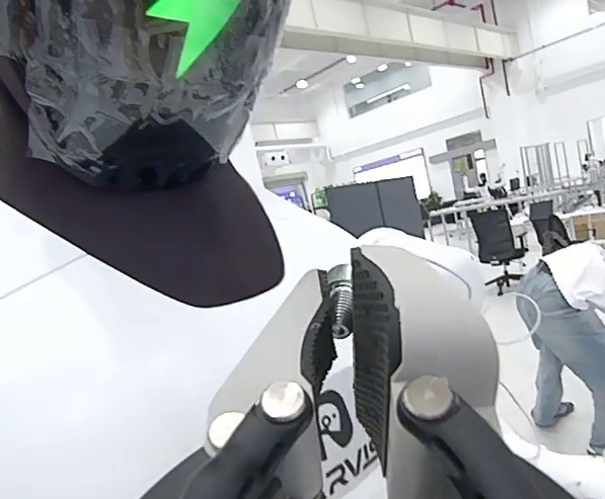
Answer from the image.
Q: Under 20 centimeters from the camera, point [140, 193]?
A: No.
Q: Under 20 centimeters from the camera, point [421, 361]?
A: Yes.
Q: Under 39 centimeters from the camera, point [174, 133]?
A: Yes.
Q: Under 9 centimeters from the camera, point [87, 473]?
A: No.
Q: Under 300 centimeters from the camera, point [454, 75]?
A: No.
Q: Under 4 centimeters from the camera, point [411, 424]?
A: No.
